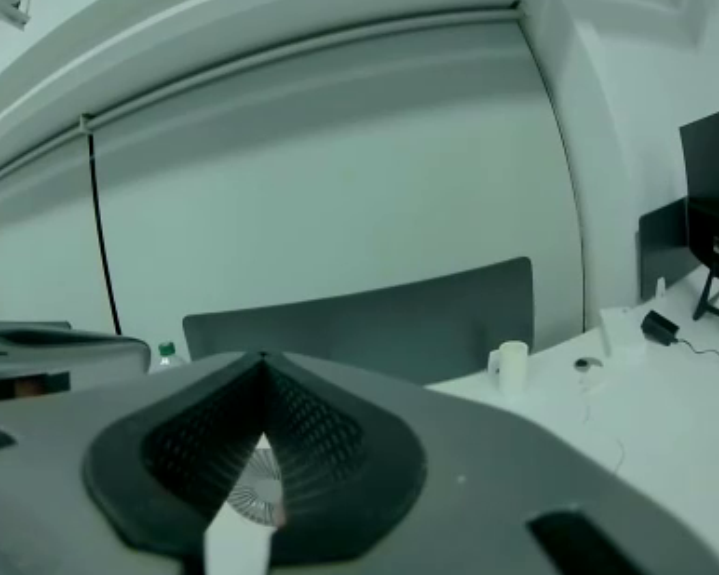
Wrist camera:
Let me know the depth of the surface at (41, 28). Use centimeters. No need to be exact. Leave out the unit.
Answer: 27
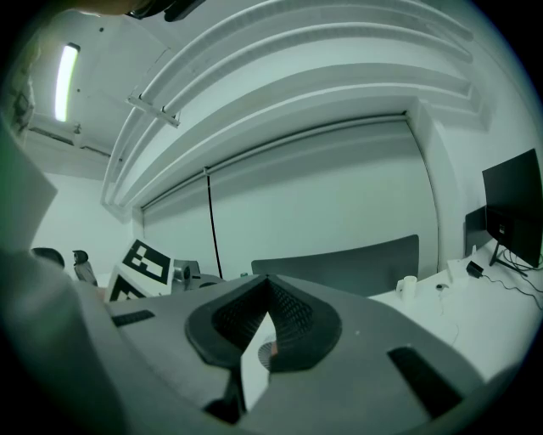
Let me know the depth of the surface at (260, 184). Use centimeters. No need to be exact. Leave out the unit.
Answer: 91
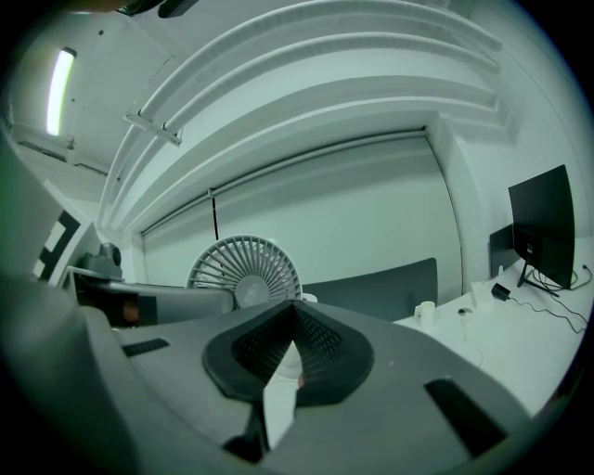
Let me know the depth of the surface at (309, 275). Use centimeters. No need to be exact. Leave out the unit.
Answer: 84
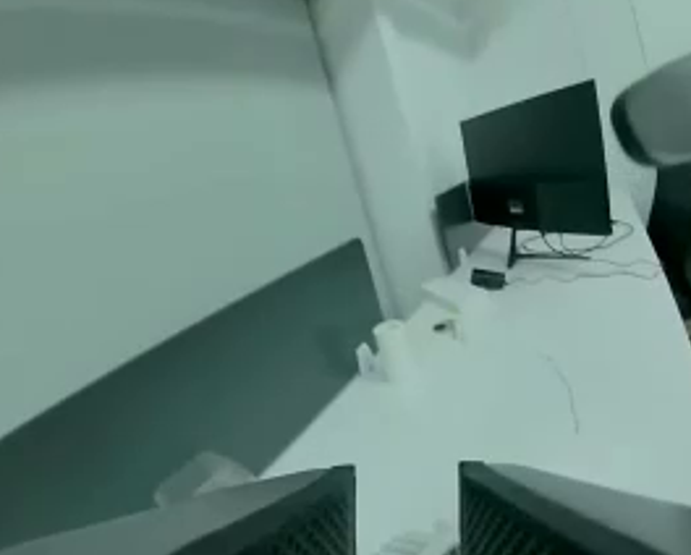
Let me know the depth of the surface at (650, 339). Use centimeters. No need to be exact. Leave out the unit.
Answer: 54
